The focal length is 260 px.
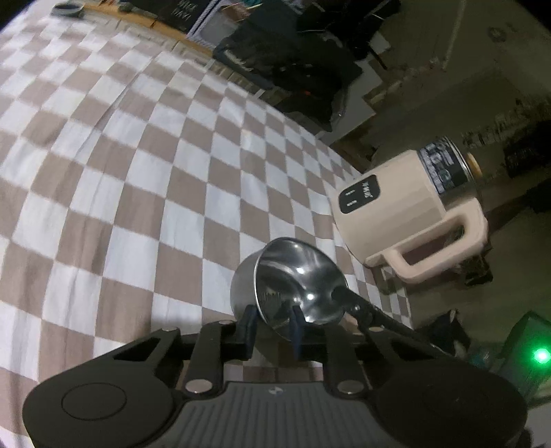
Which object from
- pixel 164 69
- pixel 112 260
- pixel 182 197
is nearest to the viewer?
pixel 112 260

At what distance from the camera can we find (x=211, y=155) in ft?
0.821

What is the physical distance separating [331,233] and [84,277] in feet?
0.973

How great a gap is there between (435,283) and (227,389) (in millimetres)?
2206

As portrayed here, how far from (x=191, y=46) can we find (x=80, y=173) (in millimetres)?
1806

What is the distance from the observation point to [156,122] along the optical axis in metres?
0.215

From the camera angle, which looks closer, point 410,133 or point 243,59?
point 243,59

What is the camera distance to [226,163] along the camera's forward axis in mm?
262

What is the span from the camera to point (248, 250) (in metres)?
0.237

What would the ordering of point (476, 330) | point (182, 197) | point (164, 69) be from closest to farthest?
point (182, 197)
point (164, 69)
point (476, 330)

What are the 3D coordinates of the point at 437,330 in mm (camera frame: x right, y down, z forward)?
(1056, 514, 1378)

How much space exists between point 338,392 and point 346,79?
2.039m

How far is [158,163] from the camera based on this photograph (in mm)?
203

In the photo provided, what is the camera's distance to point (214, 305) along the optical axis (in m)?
0.192

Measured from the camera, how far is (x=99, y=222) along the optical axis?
151mm

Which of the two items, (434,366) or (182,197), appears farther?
(182,197)

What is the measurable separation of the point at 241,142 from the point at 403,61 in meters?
2.012

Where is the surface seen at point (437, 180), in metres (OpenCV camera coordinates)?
(0.202, -0.089, 0.266)

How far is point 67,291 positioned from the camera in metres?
0.121

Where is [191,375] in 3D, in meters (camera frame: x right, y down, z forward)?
(-0.024, 0.035, 0.065)

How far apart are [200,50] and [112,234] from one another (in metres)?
1.845

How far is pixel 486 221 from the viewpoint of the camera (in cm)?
23.7

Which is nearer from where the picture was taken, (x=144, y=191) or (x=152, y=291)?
(x=152, y=291)
